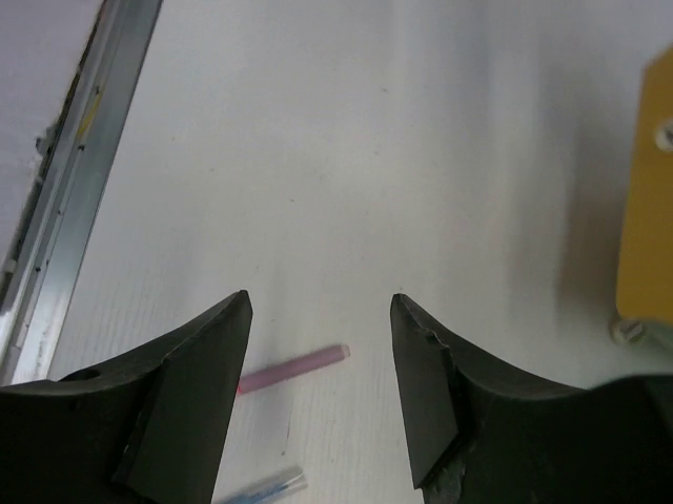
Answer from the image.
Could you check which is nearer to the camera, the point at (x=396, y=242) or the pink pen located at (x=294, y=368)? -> the pink pen located at (x=294, y=368)
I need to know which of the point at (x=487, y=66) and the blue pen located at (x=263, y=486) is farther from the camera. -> the point at (x=487, y=66)
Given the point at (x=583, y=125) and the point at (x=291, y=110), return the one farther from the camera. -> the point at (x=583, y=125)
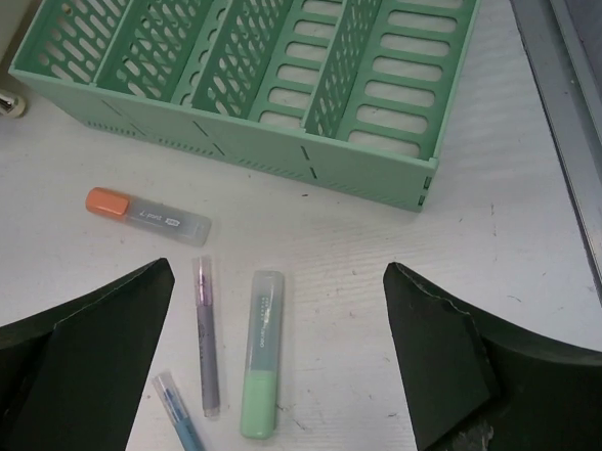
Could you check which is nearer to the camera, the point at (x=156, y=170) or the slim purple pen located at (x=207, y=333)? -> the slim purple pen located at (x=207, y=333)
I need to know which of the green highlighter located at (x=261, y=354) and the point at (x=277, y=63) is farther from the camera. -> the point at (x=277, y=63)
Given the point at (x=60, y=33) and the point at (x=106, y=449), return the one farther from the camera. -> the point at (x=60, y=33)
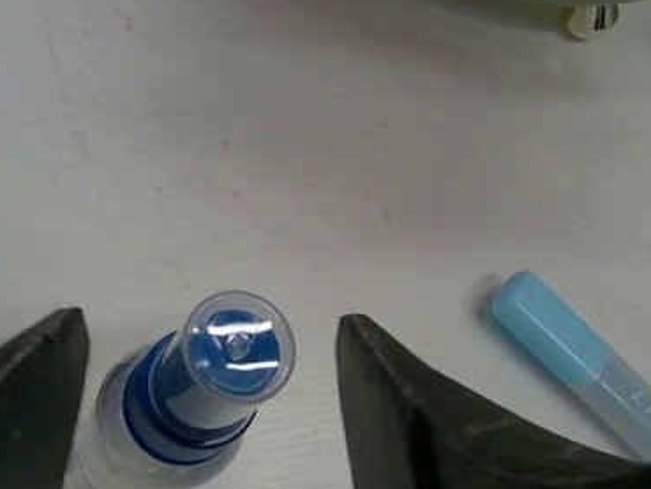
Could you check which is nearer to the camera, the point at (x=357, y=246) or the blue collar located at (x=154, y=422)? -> the blue collar located at (x=154, y=422)
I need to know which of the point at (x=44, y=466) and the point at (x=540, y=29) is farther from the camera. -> the point at (x=540, y=29)
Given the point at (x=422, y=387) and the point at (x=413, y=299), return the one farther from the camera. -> the point at (x=413, y=299)
